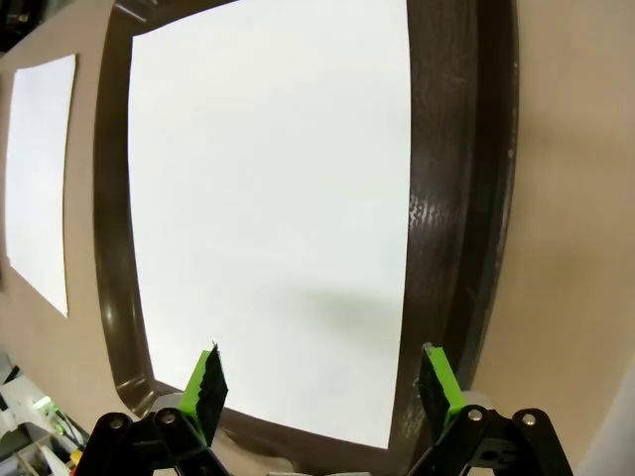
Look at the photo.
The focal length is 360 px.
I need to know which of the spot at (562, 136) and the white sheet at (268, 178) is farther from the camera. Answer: white sheet at (268, 178)
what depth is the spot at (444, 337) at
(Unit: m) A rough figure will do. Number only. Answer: 0.19
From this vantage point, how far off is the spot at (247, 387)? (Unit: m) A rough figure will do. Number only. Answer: 0.25
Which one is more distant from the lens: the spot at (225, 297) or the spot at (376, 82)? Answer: spot at (225, 297)
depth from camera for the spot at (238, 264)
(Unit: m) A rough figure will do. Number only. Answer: 0.23
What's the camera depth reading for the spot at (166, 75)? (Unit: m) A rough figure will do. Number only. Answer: 0.23
